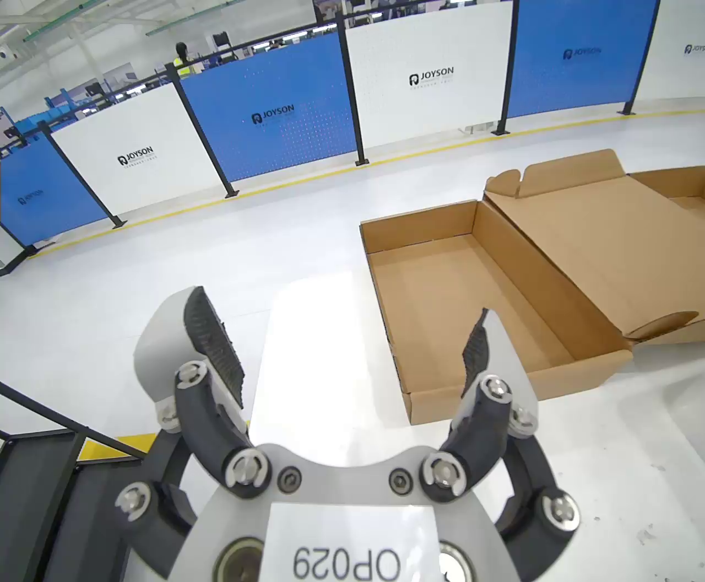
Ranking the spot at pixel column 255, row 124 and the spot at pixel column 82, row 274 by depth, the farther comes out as the spot at pixel column 255, row 124.
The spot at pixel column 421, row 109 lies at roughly 2.49 meters from the camera.
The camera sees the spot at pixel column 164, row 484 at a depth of 0.07 meters.
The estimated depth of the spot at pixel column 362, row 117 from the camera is 2.53 meters.
